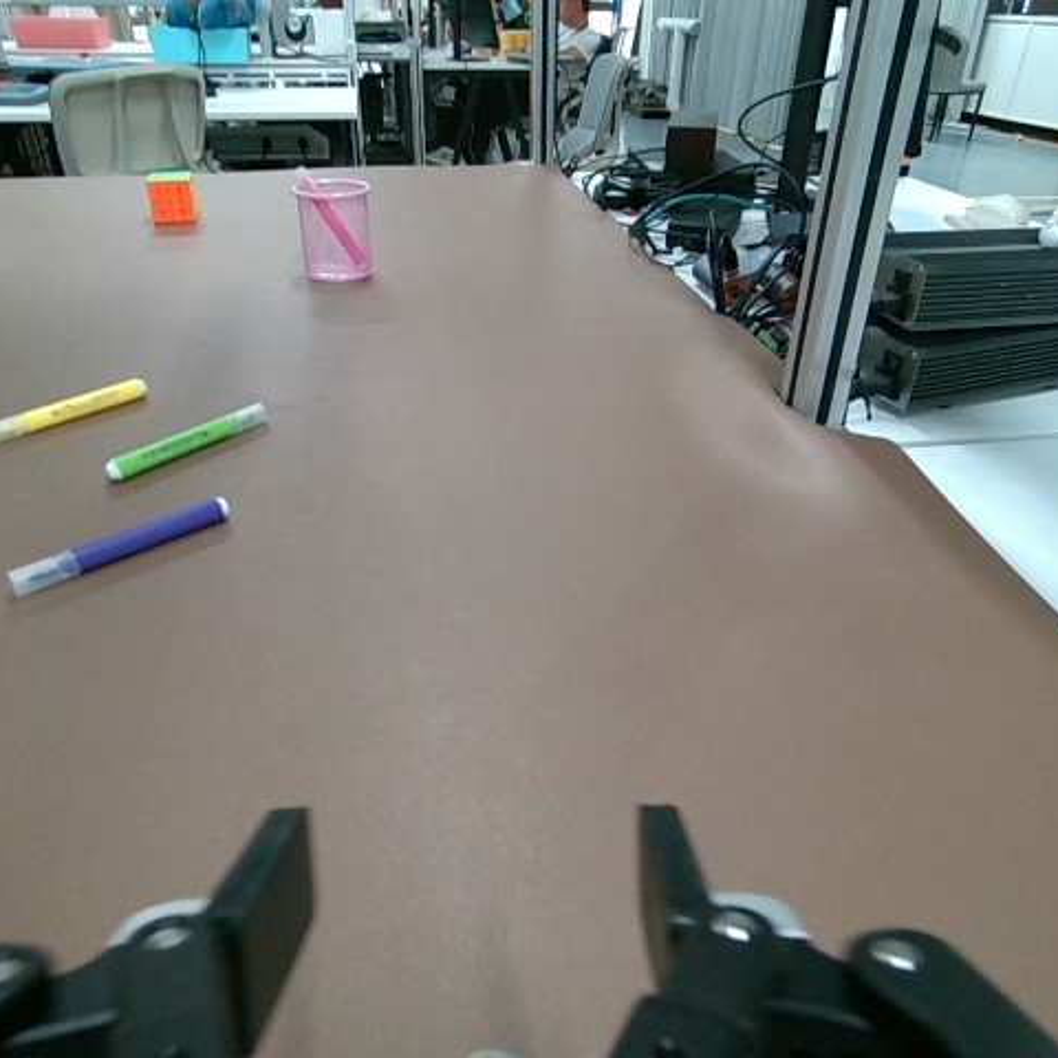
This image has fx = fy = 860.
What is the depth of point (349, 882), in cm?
33.3
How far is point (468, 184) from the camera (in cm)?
147.8
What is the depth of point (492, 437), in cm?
66.2
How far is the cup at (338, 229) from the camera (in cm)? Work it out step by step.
Actual size ≈ 7.7 cm
Opposite edges: (299, 231), (368, 229)
Apparent size = √((368 - 299)² + (231 - 229)²) = 69 px
Depth = focal length · actual size / apparent size = 860 · 7.7 / 69 = 96.0 cm
